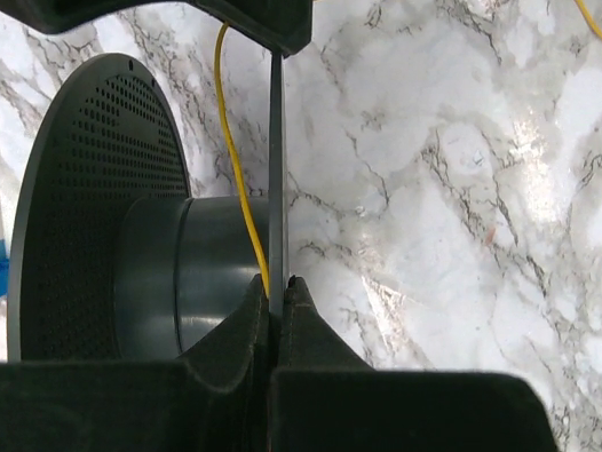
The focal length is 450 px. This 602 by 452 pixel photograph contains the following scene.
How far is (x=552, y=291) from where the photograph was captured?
0.291 meters

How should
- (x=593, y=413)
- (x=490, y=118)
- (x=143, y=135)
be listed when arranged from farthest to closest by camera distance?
(x=593, y=413)
(x=490, y=118)
(x=143, y=135)

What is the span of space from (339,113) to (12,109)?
9.63 inches

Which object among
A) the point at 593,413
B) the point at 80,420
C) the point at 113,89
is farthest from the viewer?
the point at 593,413

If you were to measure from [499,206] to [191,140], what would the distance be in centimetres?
21.0

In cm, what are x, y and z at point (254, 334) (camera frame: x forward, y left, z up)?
(9.4, 1.0, -2.3)

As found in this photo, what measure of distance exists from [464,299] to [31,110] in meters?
0.339

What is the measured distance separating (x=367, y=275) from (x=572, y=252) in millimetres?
131

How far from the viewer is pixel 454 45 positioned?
10.61 inches

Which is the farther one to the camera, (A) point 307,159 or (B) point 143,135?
(A) point 307,159

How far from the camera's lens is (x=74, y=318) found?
0.144m

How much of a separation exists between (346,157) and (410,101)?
0.053 meters

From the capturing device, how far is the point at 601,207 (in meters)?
0.275

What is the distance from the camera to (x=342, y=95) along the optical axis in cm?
28.8

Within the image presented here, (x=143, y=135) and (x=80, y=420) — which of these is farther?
(x=143, y=135)

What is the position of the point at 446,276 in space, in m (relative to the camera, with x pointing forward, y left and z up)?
(0.301, -0.098, -0.034)

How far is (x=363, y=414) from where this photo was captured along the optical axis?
0.032 meters

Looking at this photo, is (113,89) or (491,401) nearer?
(491,401)

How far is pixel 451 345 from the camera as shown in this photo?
31.1 centimetres

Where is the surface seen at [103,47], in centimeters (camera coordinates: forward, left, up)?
(31.0, 13.7, 12.4)

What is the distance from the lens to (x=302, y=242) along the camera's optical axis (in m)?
0.314

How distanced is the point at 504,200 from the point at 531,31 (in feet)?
0.330

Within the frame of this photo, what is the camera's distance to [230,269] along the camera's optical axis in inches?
6.49
